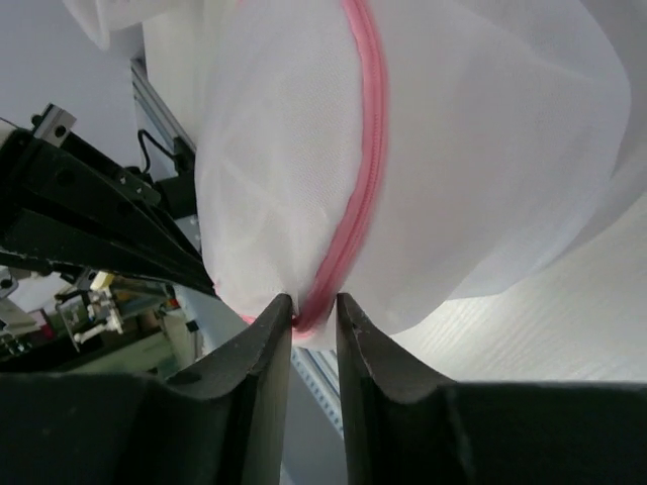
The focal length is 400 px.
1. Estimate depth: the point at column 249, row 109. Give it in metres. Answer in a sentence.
The camera is separated from the point at column 249, row 109 by 0.146 metres.
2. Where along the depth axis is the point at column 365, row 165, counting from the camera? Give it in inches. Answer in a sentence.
In this image, the depth of the point at column 365, row 165 is roughly 5.2 inches.
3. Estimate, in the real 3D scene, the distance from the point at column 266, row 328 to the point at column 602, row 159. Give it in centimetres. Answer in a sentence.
A straight line from the point at column 266, row 328 to the point at column 602, row 159 would be 15.7 centimetres long.
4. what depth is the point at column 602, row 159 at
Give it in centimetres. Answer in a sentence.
In this image, the depth of the point at column 602, row 159 is roughly 16.7 centimetres.
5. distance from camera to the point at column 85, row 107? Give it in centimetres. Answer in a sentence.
The distance between the lens and the point at column 85, row 107 is 71.9 centimetres.
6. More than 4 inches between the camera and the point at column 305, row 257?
yes
